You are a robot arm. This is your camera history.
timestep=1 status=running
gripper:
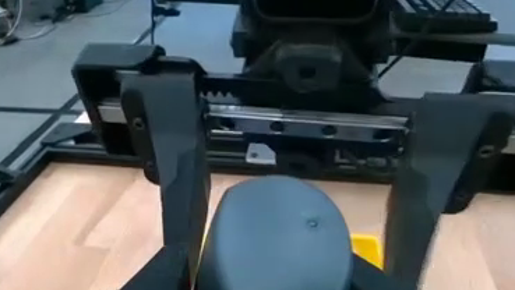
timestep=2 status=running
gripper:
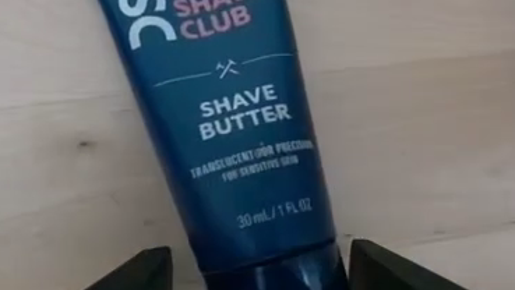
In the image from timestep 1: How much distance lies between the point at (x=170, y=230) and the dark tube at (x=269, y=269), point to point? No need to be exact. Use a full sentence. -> In the real scene, the point at (x=170, y=230) and the dark tube at (x=269, y=269) are separated by 7 centimeters, point to point.
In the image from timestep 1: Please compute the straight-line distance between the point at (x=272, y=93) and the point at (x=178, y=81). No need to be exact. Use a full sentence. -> From the point at (x=272, y=93) to the point at (x=178, y=81) it is 4 centimeters.
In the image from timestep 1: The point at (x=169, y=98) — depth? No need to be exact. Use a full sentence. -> The range from the camera to the point at (x=169, y=98) is 16 centimeters.
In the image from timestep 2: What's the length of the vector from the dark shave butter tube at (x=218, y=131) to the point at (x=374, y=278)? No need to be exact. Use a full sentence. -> Measured point to point, the dark shave butter tube at (x=218, y=131) and the point at (x=374, y=278) are 4 centimeters apart.
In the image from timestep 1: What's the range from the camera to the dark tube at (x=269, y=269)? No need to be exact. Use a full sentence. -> Seen from the camera, the dark tube at (x=269, y=269) lies at a depth of 7 centimeters.
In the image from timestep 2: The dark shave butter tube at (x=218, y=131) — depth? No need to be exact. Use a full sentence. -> The depth of the dark shave butter tube at (x=218, y=131) is 8 centimeters.
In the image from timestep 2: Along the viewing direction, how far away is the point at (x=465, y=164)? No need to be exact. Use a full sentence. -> The point at (x=465, y=164) is at a depth of 10 centimeters.
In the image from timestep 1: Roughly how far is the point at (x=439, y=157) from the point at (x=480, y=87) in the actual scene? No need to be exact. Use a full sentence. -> The vector from the point at (x=439, y=157) to the point at (x=480, y=87) has a length of 3 centimeters.
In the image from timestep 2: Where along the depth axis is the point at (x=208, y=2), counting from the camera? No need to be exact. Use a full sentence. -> The camera is separated from the point at (x=208, y=2) by 8 centimeters.
